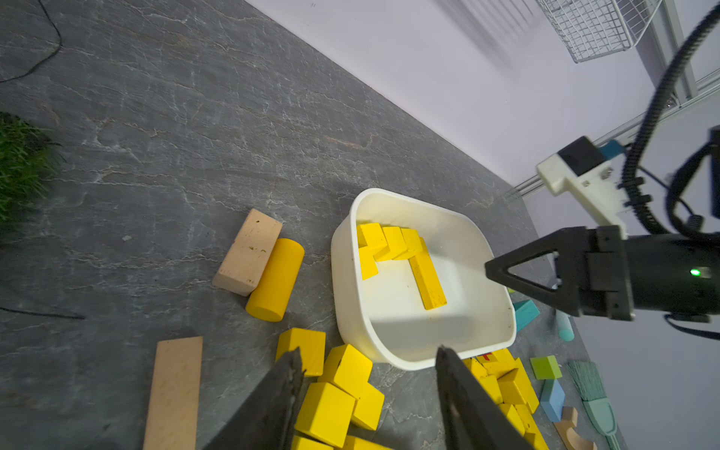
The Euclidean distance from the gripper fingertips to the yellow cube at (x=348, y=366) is 5.0 in.
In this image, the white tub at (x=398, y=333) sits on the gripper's right.
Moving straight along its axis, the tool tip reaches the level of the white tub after 5.6 in.
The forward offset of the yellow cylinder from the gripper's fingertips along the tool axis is 3.4 in.
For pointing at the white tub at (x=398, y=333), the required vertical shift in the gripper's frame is down.
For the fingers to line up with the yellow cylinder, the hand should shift 2.9 in to the left.
